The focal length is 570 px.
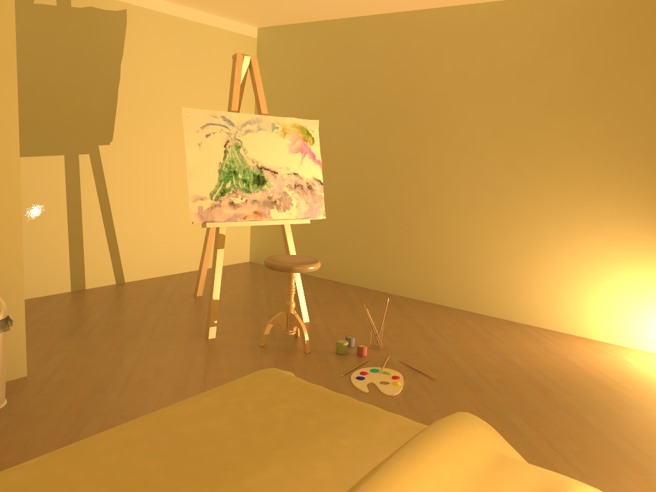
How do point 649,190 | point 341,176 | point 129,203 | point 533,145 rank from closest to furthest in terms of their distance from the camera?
1. point 649,190
2. point 533,145
3. point 129,203
4. point 341,176

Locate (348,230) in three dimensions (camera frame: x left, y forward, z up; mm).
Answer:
(-193, 5279, 146)

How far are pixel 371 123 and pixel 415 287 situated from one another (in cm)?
150

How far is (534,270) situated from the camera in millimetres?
4281

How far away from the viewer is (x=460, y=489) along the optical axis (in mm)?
1400

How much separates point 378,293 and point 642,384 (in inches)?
88.8

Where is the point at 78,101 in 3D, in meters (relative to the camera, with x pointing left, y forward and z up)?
(1.91, 4.36, 1.11)

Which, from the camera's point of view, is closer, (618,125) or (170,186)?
(618,125)

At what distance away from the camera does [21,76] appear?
13.1ft

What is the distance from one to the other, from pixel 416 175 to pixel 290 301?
1.85 metres

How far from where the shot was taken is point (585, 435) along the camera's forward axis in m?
2.62

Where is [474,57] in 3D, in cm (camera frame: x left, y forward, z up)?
(-113, 440, 146)

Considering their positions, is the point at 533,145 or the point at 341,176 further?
the point at 341,176

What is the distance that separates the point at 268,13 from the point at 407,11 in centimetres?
126

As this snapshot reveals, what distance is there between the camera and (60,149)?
430 centimetres

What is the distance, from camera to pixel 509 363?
138 inches

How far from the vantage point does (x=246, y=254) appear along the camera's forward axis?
6062mm

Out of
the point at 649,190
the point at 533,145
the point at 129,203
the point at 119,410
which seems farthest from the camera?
the point at 129,203

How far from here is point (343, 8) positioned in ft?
15.6

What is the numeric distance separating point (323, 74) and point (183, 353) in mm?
3053

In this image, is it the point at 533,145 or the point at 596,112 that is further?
the point at 533,145

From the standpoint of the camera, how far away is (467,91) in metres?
4.46

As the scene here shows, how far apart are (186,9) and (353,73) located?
158 cm
